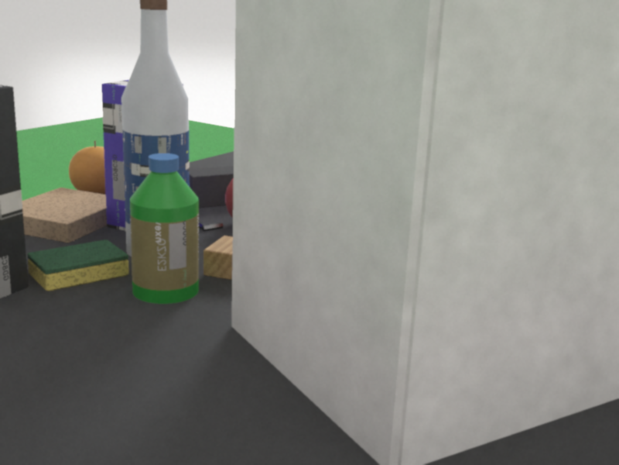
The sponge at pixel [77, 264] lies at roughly 83.2 cm from the camera.
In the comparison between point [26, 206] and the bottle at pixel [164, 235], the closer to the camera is the bottle at pixel [164, 235].
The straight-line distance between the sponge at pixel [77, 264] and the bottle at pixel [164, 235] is 11.8 cm.
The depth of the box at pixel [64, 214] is 99.3 cm.
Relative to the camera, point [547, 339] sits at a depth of 58.8 cm.
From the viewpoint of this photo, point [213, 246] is 88.7 cm away.
